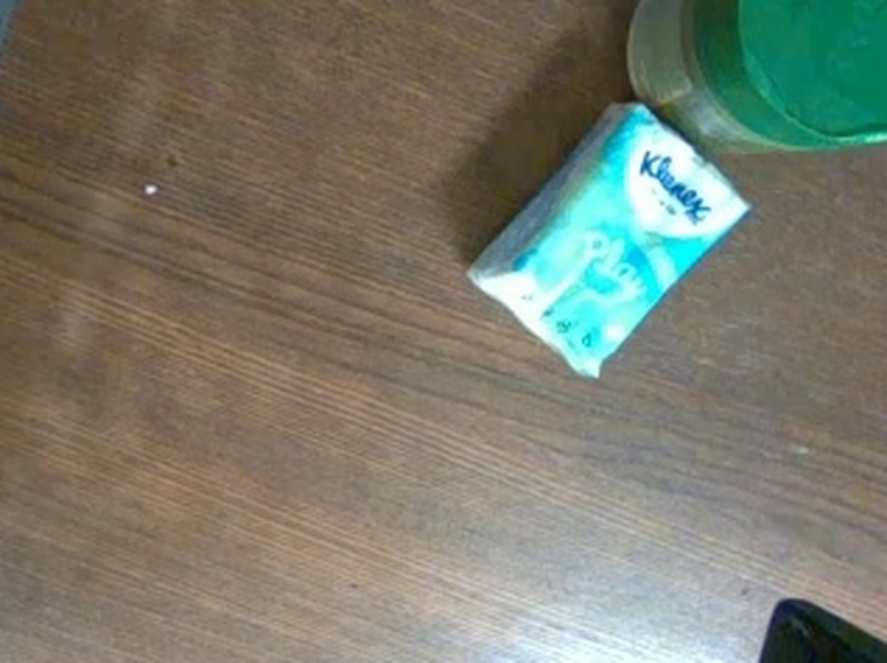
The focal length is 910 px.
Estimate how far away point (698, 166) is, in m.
0.279
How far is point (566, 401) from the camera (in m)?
0.321
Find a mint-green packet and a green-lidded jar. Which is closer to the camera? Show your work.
Mint-green packet: pixel (630, 214), depth ≈ 27.6 cm
Green-lidded jar: pixel (815, 37), depth ≈ 21.8 cm
Compare the depths: 21.8 < 27.6
Answer: green-lidded jar
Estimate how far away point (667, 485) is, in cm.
32.6
